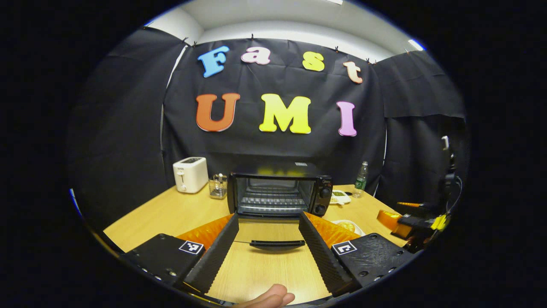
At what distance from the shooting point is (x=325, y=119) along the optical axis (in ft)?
2.703

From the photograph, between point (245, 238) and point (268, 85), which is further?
point (268, 85)

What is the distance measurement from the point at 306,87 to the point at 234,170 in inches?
31.33

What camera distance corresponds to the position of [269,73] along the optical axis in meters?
0.766

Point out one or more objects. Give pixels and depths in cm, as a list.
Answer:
- wooden table [171, 214]: 35.3 cm
- electric oven [279, 190]: 56.9 cm
- toaster [191, 174]: 52.5 cm

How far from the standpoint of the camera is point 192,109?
0.750 m

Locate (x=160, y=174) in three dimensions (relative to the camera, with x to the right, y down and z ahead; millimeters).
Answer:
(-785, 138, 727)

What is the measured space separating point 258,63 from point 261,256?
114.2 cm

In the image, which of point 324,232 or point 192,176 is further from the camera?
point 192,176

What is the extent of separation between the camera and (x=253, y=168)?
0.454 metres

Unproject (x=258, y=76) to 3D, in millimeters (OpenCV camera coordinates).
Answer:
(-88, -615, 765)

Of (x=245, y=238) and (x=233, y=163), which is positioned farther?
(x=233, y=163)

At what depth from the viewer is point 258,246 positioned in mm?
255

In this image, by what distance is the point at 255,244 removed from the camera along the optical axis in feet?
0.847

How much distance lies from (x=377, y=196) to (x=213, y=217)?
1157 millimetres

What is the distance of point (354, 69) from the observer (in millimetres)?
758

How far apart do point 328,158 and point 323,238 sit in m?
0.849

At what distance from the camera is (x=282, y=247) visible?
0.839ft
